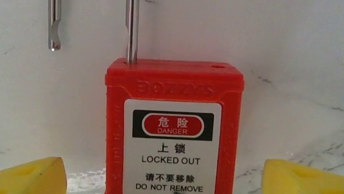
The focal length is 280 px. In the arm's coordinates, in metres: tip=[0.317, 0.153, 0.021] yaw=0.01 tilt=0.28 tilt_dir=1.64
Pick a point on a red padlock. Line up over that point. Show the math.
Red padlock: at (173, 140)
Spot straight below the gripper: (164, 172)
Offset right in the image ≈ 0.003 m
Offset up in the image ≈ 0.016 m
Image right, in the arm's axes = (cos(yaw), sin(yaw)) = (cos(0.01), sin(0.01)) = (1.000, 0.010)
Image up, in the arm's axes = (-sin(yaw), cos(yaw)) = (-0.010, 1.000)
Move = offset right * image right + offset up * image up = 0.003 * (1.000, 0.010) + 0.016 * (-0.010, 1.000) = (0.003, 0.016) m
Target = tip + move = (0.317, 0.153) + (0.003, 0.016) = (0.320, 0.169) m
Distance to move = sqrt(0.003^2 + 0.016^2) = 0.016 m
Lined up before the move (within 0.02 m)? 0.016 < 0.02, so yes
